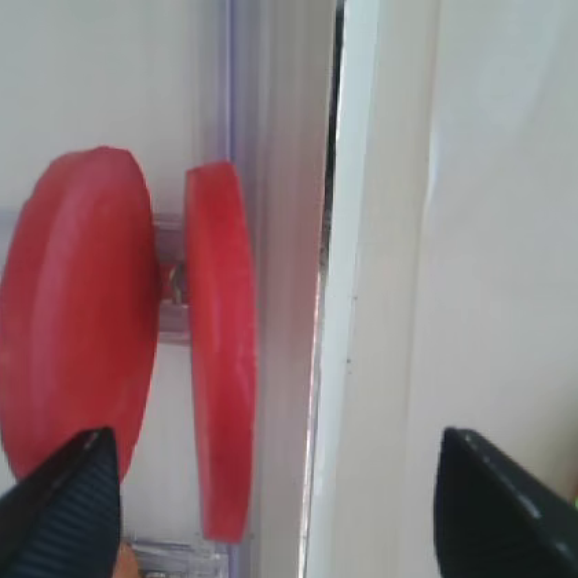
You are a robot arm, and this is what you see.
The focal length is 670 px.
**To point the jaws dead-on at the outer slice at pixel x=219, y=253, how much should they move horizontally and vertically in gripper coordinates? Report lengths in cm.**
left 1.0 centimeters, then up 3.5 centimeters

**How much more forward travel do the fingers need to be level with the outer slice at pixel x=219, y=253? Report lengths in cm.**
0.9 centimeters

